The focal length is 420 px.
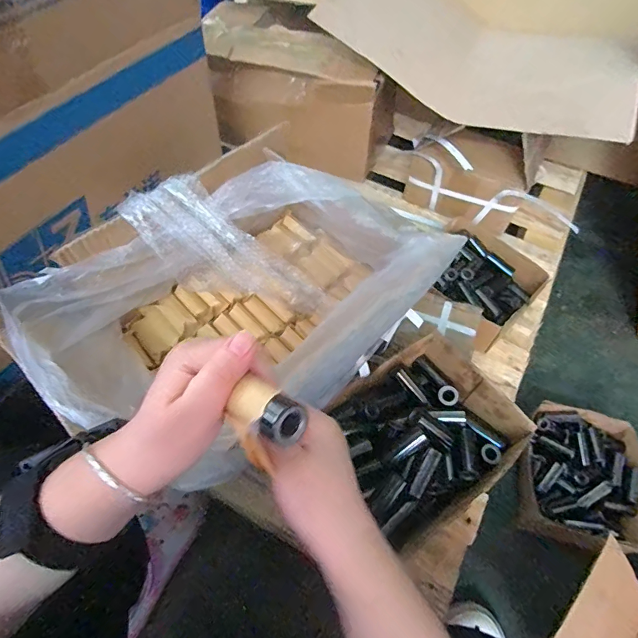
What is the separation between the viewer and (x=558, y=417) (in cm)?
70.2

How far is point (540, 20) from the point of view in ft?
3.066

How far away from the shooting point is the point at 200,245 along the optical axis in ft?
1.493

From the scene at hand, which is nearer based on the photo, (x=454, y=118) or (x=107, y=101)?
(x=107, y=101)

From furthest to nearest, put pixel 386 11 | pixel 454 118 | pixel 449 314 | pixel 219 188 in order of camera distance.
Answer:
1. pixel 386 11
2. pixel 454 118
3. pixel 449 314
4. pixel 219 188

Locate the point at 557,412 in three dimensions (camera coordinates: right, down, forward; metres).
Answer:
(0.397, 0.156, 0.704)

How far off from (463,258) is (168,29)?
1.800 feet

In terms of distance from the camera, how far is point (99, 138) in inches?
21.04

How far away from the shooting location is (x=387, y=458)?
426 millimetres

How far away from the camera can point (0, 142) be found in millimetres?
435

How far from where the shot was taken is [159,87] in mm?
575

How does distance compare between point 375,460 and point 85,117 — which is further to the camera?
point 85,117

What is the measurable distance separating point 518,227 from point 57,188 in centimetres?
79.4

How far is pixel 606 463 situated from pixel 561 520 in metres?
0.122

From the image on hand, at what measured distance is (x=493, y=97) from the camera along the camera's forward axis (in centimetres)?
76.4

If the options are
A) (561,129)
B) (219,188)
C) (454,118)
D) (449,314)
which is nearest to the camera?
(219,188)

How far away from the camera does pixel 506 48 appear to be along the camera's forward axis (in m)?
0.809

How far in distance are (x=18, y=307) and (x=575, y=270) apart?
1.001 m

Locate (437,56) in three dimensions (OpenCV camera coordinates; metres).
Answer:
(0.223, -0.497, 0.808)

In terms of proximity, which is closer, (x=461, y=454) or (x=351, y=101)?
(x=461, y=454)

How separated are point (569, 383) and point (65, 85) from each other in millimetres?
930

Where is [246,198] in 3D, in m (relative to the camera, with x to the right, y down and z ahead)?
(-0.078, -0.128, 0.447)

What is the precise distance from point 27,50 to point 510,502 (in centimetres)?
86.0
